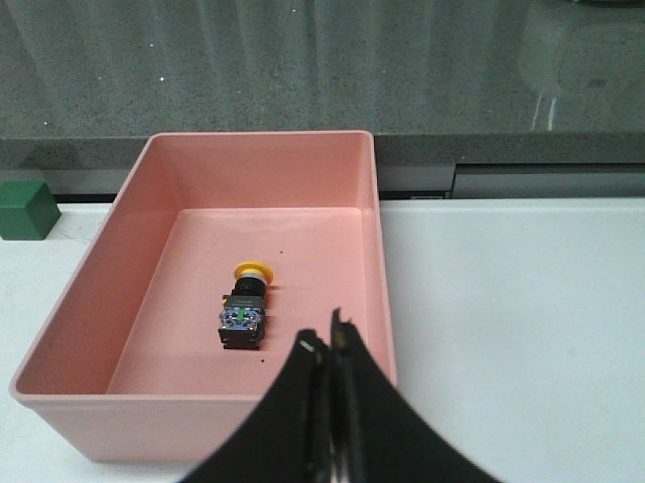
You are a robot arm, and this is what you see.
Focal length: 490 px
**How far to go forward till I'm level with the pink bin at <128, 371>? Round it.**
26 cm

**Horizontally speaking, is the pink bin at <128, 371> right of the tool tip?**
No

